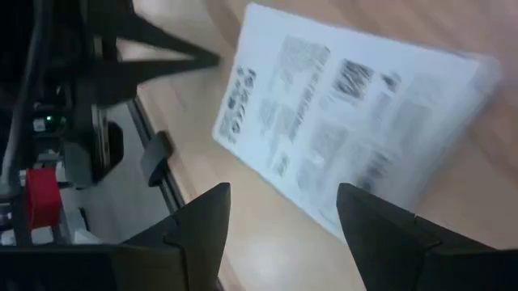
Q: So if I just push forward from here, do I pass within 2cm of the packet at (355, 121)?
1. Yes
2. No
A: 2
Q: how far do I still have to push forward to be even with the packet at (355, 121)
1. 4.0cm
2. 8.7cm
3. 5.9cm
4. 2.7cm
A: 4
